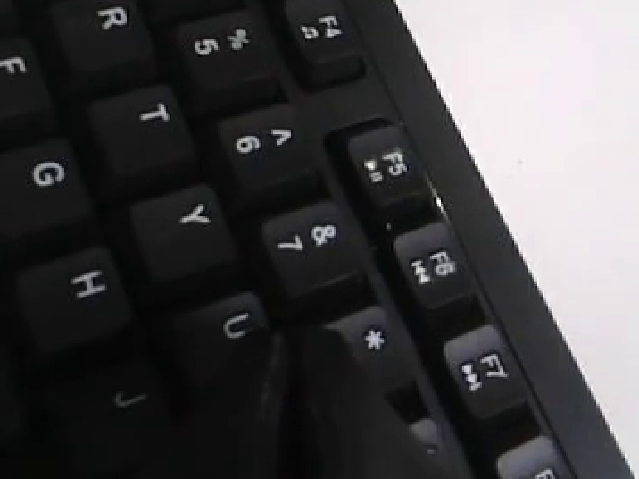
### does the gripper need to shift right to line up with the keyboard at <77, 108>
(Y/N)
N

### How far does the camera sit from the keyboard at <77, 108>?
Looks like 145 millimetres.

